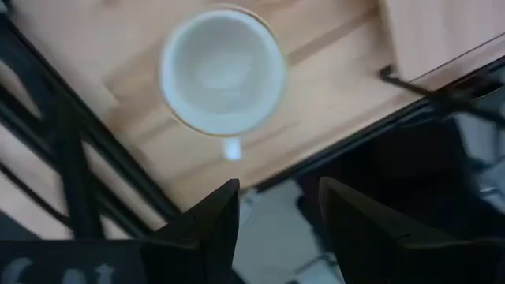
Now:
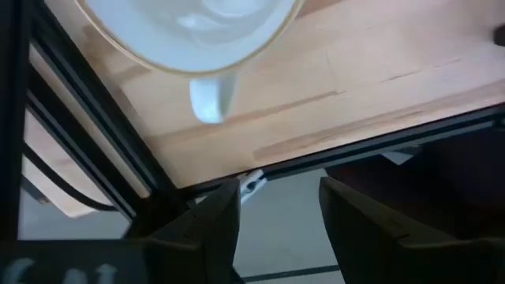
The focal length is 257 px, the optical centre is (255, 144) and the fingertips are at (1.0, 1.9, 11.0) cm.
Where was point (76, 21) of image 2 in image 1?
[104, 105]
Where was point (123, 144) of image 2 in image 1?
[146, 189]
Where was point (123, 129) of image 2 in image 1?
[144, 178]
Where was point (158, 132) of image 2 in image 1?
[172, 175]
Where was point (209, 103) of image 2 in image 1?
[233, 150]
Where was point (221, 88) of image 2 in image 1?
[241, 140]
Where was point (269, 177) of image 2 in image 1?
[261, 191]
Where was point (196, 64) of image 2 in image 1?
[226, 128]
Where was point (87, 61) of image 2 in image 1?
[111, 131]
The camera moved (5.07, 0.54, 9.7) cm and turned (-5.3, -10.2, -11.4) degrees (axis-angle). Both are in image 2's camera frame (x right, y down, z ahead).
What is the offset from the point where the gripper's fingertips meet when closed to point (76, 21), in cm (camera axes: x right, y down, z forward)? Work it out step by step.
Same point in image 1: (104, 105)
Lens distortion: small
With the camera's turn undone = (104, 105) rotated by (5.3, 10.2, 11.4) degrees = (169, 61)
Shift in x = 169 - 76 = 93 px
Pixels from centre = 169 - 255 = -86 px
Depth = (focal length * move right - pixels from centre * move ahead) / shift = (257 * 5.07 - (-86) * 9.7) / 93 = (1302.99 - (-834.2)) / 93 = 2137.19 / 93 = 23.0 cm
Right of the camera ≈ -16.2 cm
Down from the camera ≈ -11.2 cm
Offset = (right, down, depth) - fingertips = (-16.2, -11.2, 23.0) - (1.0, 1.9, 11.0) = (-17.2, -13.1, 12.0) cm
Is that point where the fingertips would close? no
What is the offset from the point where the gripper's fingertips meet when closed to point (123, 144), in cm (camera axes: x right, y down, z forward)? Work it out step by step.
Same point in image 1: (146, 189)
Lens distortion: small
With the camera's turn undone = (146, 189) rotated by (5.3, 10.2, 11.4) degrees = (193, 147)
Shift in x = 193 - 123 = 70 px
Pixels from centre = 193 - 255 = -62 px
Depth = (focal length * move right - pixels from centre * move ahead) / shift = (257 * 5.07 - (-62) * 9.7) / 70 = (1302.99 - (-601.4)) / 70 = 1904.39 / 70 = 27.2 cm
Right of the camera = (x - centre x) * depth / focal length = (123 - 255) * 27.2 / 257 = -14.0 cm
Down from the camera = (y - centre y) * depth / focal length = (144 - 144) * 27.2 / 257 = 0.0 cm
Offset = (right, down, depth) - fingertips = (-14.0, 0.0, 27.2) - (1.0, 1.9, 11.0) = (-15.0, -1.9, 16.2) cm
Is that point where the fingertips would close? no
